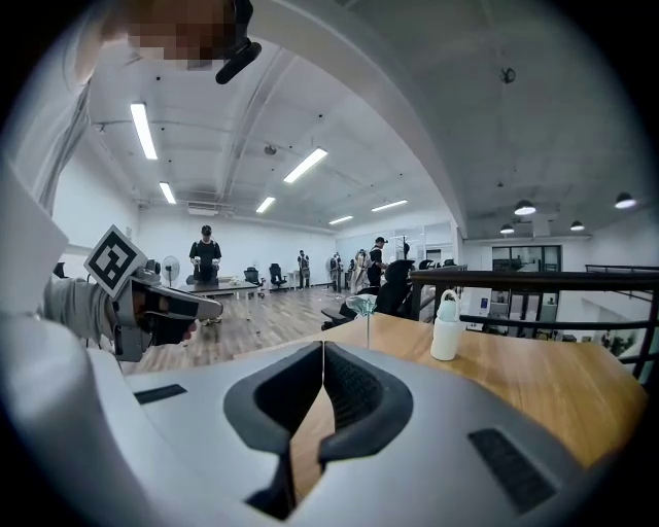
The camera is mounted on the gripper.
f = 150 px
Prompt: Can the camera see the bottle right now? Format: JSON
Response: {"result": true}

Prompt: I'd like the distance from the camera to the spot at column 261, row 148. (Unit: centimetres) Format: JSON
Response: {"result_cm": 274}

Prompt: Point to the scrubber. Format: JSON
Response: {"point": null}

